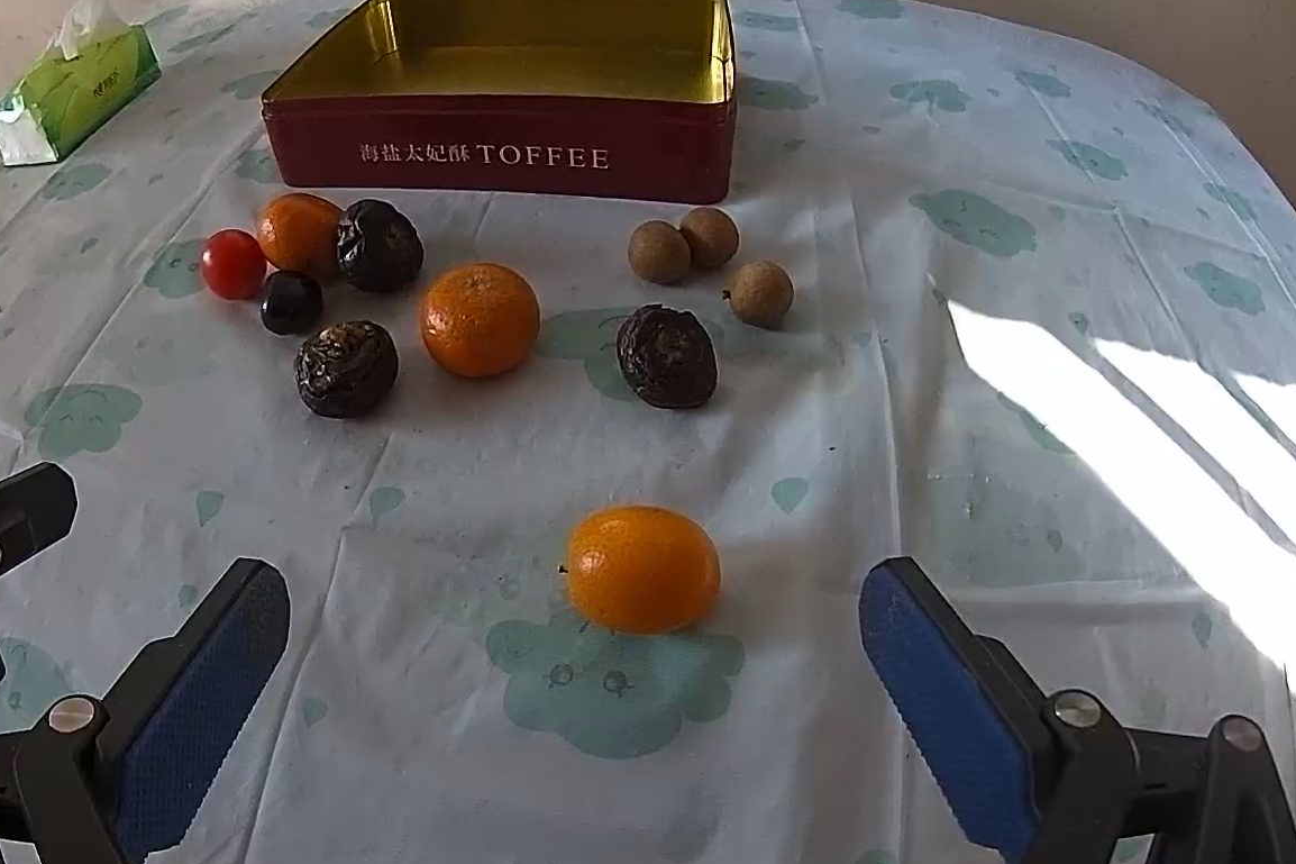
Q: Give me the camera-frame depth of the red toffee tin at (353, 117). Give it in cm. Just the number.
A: 30.1
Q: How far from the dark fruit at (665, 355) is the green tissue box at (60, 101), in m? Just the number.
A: 0.484
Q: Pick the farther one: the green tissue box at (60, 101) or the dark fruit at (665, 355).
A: green tissue box
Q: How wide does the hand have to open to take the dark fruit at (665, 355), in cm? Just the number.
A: 3.2
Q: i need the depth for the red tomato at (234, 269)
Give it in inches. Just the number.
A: 10.4
